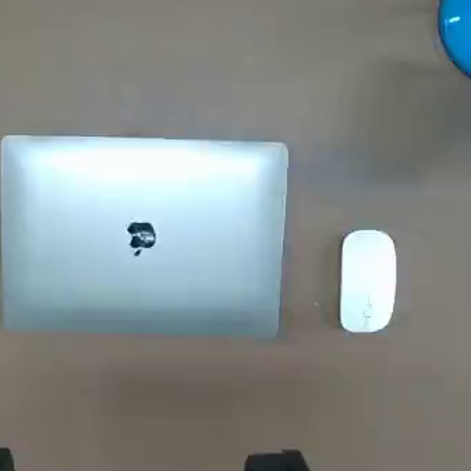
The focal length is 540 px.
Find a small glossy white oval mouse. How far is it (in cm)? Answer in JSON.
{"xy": [365, 279], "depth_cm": 58.0}
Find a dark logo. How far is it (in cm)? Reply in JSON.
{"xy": [142, 237], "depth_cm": 58.0}
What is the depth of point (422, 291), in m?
0.593
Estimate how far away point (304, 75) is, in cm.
56.2
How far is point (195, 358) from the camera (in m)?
0.607
